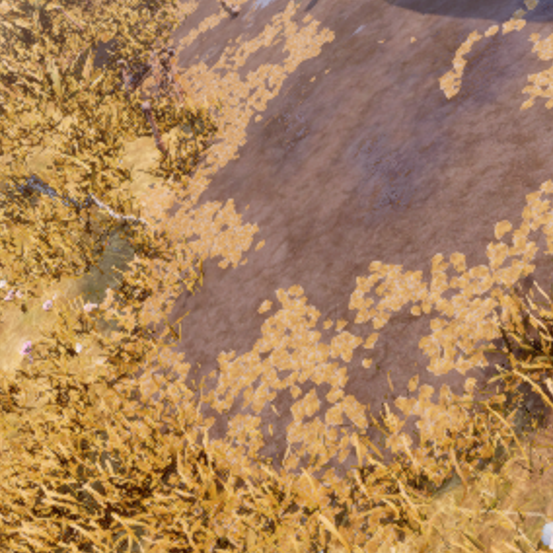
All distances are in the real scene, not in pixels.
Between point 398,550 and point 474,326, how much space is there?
193 cm

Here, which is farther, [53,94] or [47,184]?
[53,94]

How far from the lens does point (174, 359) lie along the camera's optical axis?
790 cm

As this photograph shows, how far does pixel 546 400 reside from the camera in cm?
388

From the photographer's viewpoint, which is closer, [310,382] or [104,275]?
[310,382]

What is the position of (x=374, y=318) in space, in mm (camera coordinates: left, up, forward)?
(-992, -402, 6055)

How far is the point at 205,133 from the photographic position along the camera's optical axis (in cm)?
1071

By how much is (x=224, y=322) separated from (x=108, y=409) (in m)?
1.60

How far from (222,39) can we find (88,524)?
9.72m

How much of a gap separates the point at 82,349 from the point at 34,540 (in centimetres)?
263

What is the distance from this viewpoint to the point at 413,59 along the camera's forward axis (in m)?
8.11

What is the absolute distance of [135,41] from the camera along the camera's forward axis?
16038mm

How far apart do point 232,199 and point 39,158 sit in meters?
5.34

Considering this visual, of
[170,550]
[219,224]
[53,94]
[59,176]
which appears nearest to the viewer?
[170,550]

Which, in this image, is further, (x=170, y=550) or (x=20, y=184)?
(x=20, y=184)

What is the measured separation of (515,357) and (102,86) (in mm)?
11372

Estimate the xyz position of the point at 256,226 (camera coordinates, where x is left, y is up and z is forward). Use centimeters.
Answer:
(22, 67, 835)

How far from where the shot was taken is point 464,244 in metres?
5.81

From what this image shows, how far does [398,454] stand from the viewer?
15.6ft

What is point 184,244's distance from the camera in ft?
30.7

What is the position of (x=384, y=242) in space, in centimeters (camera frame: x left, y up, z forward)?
(-118, 37, 657)

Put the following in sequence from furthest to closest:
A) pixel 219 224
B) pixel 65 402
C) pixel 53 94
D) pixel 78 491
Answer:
pixel 53 94 > pixel 219 224 > pixel 65 402 > pixel 78 491

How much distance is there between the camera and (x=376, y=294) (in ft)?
20.4
